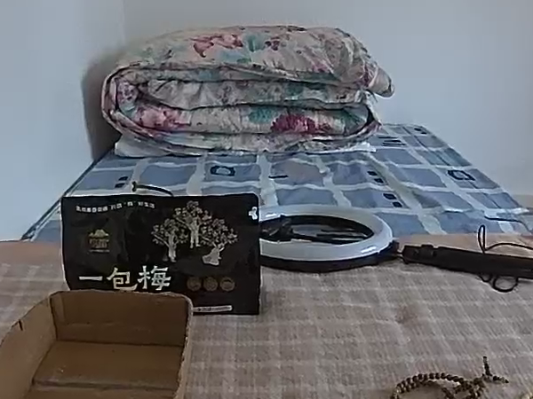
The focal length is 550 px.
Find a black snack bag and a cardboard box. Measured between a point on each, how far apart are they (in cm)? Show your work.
Black snack bag: at (188, 246), depth ≈ 62.9 cm
Cardboard box: at (85, 381), depth ≈ 52.7 cm
Difference in the image plane ≈ 17.1 cm
Depth difference = 62.9 − 52.7 = 10.2 cm
Straight-line distance = √(difference in the image plane² + depth difference²) = √(17.1² + 10.2²) = 19.9 cm
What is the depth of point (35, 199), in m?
1.027
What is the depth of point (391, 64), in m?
1.743
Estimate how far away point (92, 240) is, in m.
0.629
